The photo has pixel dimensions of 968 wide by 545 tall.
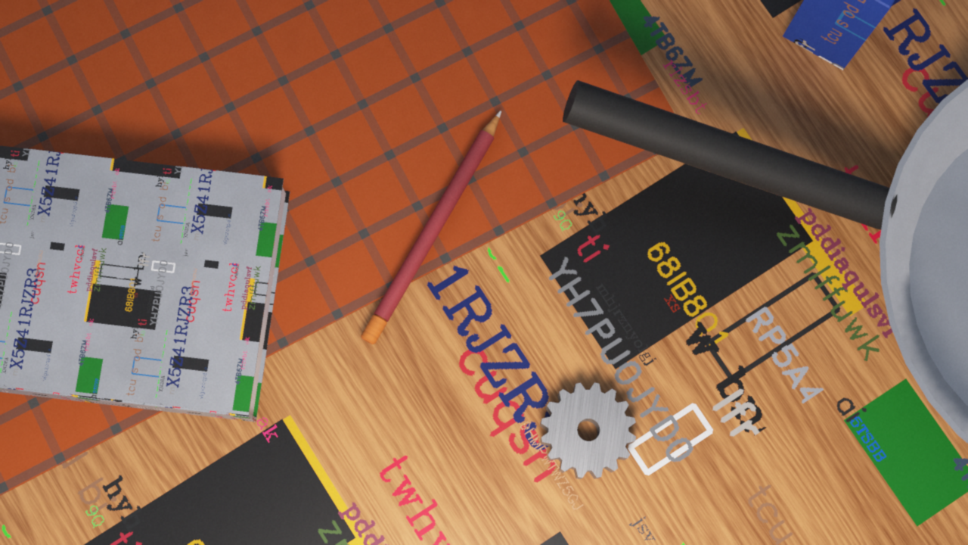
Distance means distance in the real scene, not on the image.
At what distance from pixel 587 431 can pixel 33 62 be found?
357mm

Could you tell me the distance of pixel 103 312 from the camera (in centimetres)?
72.8

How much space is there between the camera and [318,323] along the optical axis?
2.479 feet

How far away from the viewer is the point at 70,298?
729mm

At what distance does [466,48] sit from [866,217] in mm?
230

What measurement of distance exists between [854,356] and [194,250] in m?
0.34

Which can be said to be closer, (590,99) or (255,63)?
(590,99)

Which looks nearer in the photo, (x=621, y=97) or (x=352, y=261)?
(x=621, y=97)

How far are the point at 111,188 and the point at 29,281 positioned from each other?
62 mm

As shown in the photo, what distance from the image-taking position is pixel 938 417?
0.75m

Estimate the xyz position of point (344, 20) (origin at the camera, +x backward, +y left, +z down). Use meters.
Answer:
(-0.788, 0.076, -0.137)

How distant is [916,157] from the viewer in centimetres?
73.7

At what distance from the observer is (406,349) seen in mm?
754

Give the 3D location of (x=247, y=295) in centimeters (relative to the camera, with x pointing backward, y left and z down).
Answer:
(-73.0, 11.9, 1.2)

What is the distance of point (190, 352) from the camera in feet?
2.38

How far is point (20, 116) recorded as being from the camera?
0.78m
